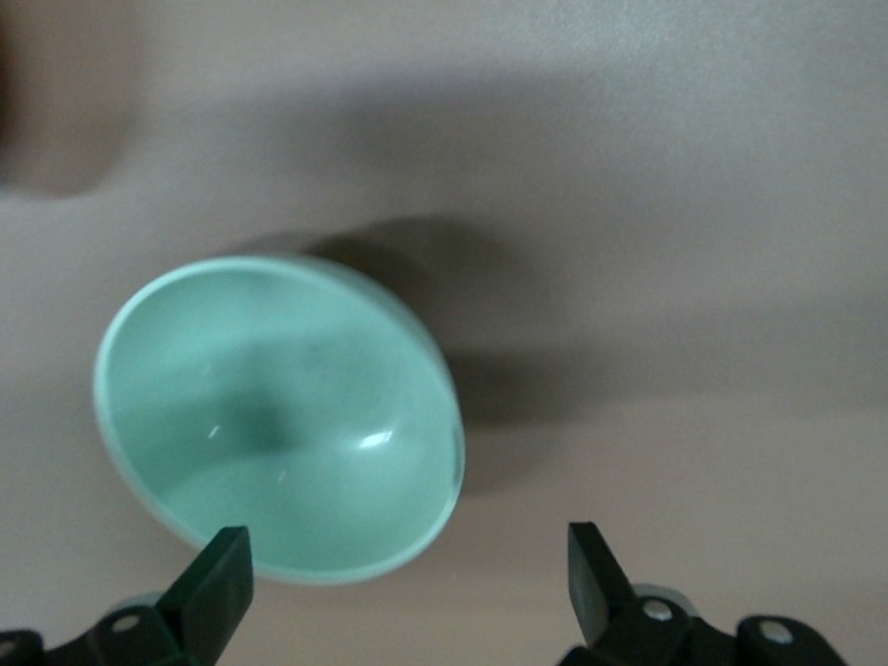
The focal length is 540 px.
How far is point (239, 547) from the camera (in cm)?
14.0
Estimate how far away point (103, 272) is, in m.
0.230
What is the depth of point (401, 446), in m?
0.229
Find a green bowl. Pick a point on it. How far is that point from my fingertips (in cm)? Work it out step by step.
Where the fingertips would meet: at (412, 530), depth ≈ 16.4 cm
Green bowl: at (278, 416), depth ≈ 23.7 cm
Forward = object depth − fingertip depth = 23.7 − 16.4 = 7.3 cm
Right of the fingertips ≈ -6.4 cm
Down from the fingertips ≈ -2.4 cm
Total distance = √(forward² + right² + down²) = √(7.3² + (-6.4)² + (-2.4)²) = 10.0 cm
